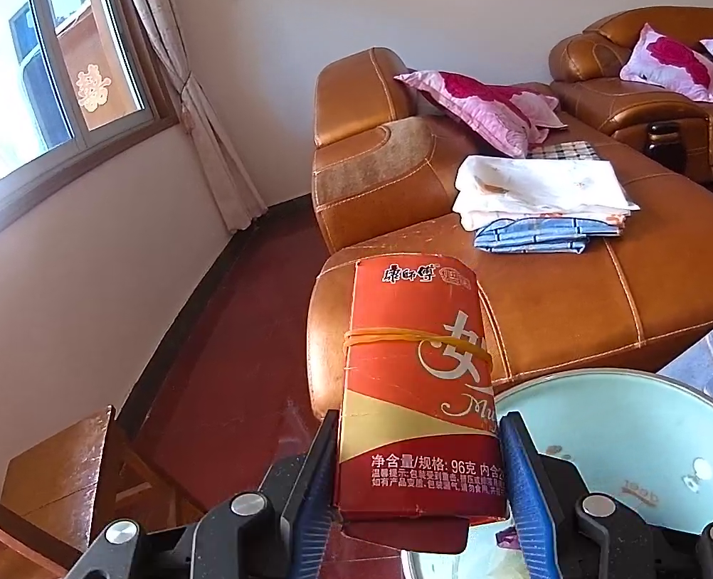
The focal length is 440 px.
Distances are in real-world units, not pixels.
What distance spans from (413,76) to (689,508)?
1.312m

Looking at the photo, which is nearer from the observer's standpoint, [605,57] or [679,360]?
[679,360]

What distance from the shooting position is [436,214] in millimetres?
1059

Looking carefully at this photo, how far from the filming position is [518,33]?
202.3cm

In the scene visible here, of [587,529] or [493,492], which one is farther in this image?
[493,492]

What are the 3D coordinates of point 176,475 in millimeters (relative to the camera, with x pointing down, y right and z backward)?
(557, -577, -1195)

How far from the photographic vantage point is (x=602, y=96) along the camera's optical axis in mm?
1509

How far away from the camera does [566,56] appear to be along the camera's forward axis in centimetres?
184.6

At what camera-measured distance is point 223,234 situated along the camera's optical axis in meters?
2.392

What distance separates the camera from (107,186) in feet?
5.041

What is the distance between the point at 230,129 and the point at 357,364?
2.600m

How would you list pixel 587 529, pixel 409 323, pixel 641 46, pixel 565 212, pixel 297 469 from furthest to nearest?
pixel 641 46 → pixel 565 212 → pixel 409 323 → pixel 297 469 → pixel 587 529

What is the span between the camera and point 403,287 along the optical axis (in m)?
0.136

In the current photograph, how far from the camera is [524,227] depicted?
788mm

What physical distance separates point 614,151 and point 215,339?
5.451ft

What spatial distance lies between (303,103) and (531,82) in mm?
1295

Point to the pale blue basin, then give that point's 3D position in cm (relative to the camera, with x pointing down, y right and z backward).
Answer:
(635, 459), at (13.1, 21.1, -27.0)

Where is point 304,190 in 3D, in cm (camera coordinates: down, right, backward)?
(-59.5, -32.3, -259.6)

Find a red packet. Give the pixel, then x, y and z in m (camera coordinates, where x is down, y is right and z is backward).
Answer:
[421, 395], at (0.027, 0.016, -0.109)
